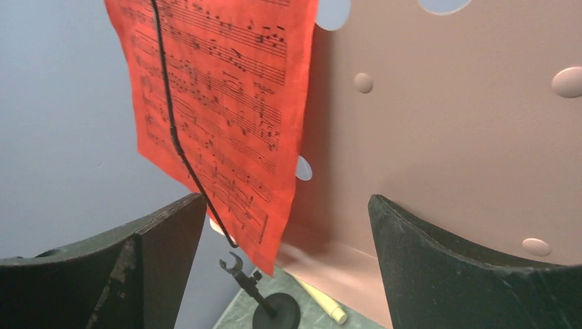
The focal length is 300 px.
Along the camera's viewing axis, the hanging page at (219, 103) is 19 cm out.
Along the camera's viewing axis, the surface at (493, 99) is 9 cm out.
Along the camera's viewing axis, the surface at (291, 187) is 17 cm out.
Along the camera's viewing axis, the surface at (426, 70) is 10 cm out.
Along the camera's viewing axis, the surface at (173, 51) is 20 cm out.
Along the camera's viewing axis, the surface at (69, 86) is 49 cm out.
